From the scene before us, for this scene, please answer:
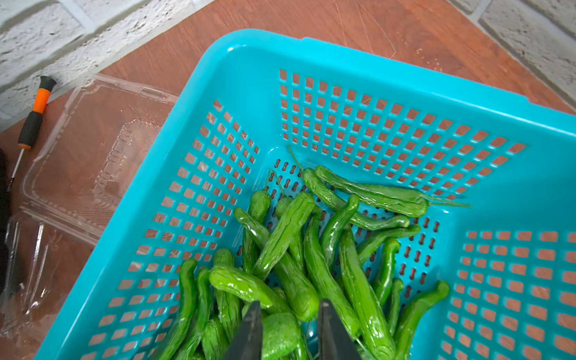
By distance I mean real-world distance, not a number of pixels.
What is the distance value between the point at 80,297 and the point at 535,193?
0.28 metres

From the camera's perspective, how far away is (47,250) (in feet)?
0.84

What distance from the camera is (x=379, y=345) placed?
0.15 meters

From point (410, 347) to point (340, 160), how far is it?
15.7 cm

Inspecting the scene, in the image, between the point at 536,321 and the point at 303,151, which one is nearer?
the point at 536,321

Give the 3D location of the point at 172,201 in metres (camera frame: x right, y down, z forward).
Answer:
(-0.081, 0.014, 0.167)

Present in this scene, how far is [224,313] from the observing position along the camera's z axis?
172mm

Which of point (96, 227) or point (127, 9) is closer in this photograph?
point (96, 227)

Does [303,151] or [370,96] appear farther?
[303,151]

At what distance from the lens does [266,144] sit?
0.24 metres

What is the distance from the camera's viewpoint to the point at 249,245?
20.4 centimetres

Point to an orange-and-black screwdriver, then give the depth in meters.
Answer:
[35,119], 0.304 meters

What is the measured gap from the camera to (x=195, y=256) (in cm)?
19.4

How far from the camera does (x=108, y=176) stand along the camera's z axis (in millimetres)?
273

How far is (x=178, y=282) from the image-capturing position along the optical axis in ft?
0.59

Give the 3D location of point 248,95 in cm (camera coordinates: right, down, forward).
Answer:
(-3.1, -6.3, 18.8)

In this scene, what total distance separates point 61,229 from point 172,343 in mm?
203

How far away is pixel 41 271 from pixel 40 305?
1.24 inches
